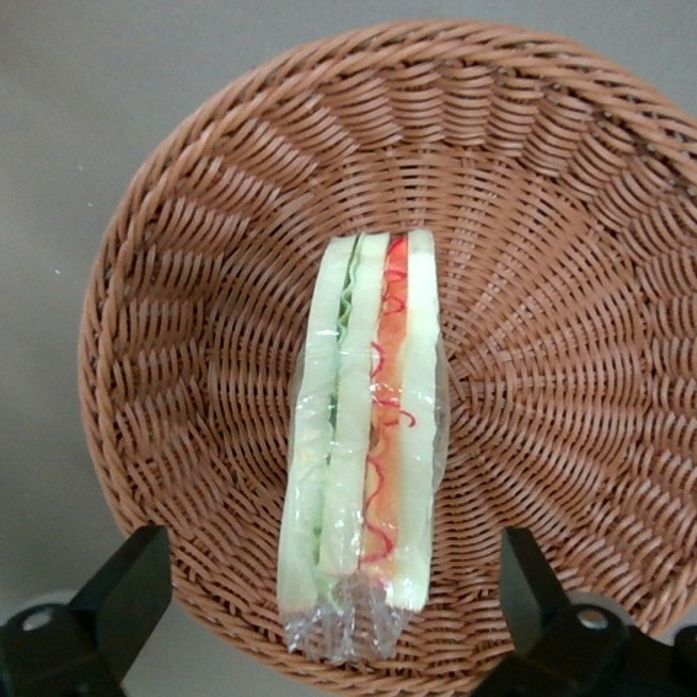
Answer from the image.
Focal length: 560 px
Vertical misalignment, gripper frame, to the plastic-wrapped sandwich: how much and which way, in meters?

Up: 0.015 metres

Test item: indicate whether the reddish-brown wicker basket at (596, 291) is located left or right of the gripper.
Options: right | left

right

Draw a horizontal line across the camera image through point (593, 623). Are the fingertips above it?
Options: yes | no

yes

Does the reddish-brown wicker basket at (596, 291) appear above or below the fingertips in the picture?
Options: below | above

above

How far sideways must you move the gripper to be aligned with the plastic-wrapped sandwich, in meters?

Right: 0.005 metres

